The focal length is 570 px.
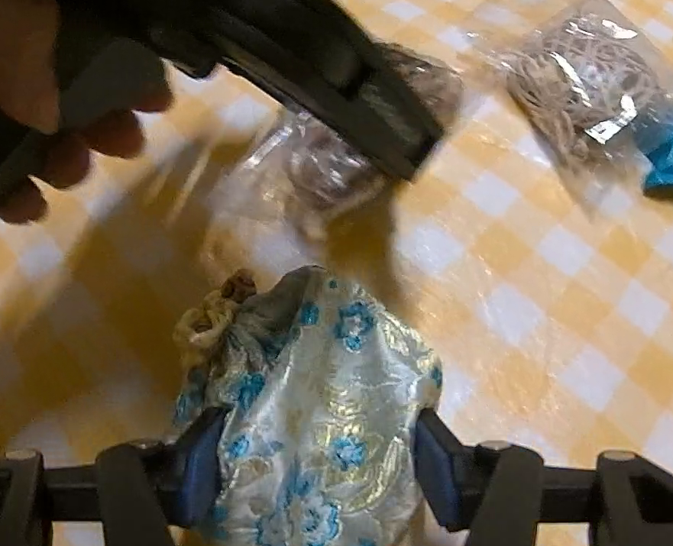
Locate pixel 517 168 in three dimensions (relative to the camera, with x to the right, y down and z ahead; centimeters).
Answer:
(8.1, -4.7, 24.3)

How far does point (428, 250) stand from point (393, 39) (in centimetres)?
14.0

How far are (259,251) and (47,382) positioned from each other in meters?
0.100

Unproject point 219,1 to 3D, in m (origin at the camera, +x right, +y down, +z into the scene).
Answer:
(-0.024, -0.056, 0.106)

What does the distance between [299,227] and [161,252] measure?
0.058 m

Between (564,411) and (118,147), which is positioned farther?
(564,411)

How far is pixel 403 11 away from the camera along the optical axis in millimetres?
310

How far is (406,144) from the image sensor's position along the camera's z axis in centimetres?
14.2

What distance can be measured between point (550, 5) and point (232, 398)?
313 millimetres

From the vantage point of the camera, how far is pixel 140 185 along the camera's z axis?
248mm

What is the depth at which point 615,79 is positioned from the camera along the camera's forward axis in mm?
232

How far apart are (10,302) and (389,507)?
187 millimetres

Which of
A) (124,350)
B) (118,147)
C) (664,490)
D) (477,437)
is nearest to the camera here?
(664,490)

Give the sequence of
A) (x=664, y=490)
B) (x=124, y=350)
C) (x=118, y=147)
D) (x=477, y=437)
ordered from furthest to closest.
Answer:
(x=124, y=350) > (x=477, y=437) > (x=118, y=147) > (x=664, y=490)

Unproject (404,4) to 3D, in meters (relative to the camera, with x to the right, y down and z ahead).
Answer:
(0.041, -0.162, 0.315)

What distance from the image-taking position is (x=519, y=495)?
0.076 meters

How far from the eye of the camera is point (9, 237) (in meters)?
0.240

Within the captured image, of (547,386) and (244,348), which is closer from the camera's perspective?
(244,348)

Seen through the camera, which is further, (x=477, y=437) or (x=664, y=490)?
(x=477, y=437)

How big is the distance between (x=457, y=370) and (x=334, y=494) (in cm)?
8.6

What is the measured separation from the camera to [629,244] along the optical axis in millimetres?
219

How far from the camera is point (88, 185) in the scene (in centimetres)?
25.2

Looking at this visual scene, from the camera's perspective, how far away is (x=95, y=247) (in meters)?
0.231
